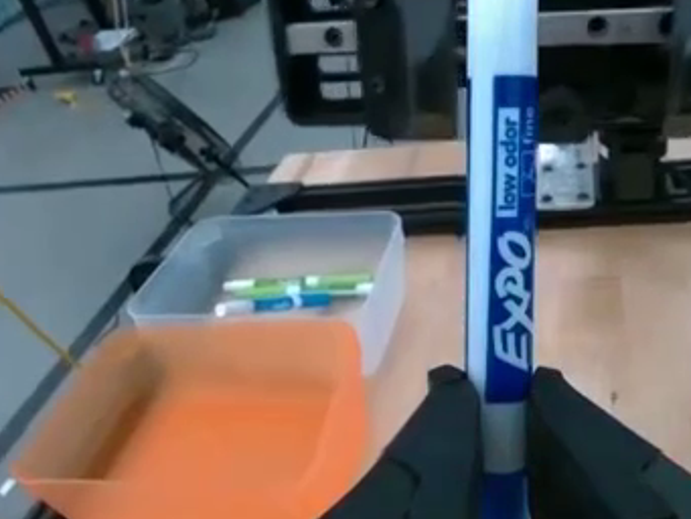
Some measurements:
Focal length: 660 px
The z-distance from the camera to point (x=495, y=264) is 4 inches.
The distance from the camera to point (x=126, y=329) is 19 inches.
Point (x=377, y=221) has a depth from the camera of 20 inches.
